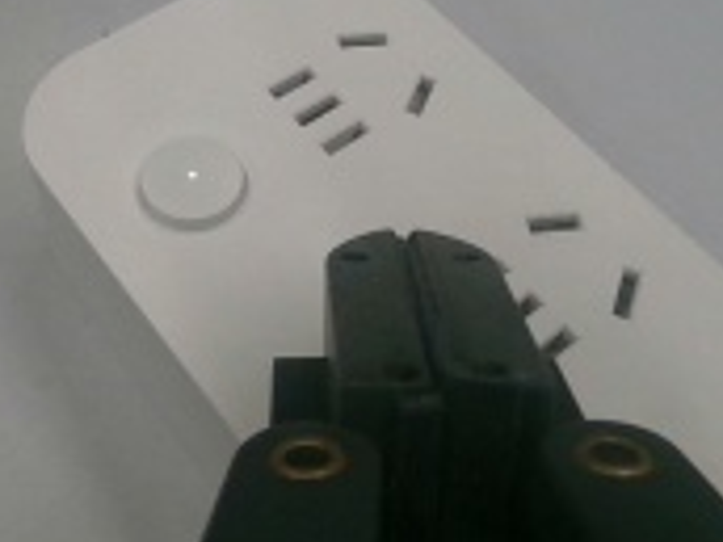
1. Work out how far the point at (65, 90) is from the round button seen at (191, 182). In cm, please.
2.7 centimeters.
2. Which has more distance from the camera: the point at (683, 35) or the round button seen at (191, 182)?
The point at (683, 35).
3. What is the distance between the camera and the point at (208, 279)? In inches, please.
4.8 inches.
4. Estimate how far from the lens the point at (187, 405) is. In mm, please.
126 millimeters.
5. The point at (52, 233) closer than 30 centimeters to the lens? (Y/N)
Y.
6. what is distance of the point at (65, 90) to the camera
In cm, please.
13.5 centimeters.
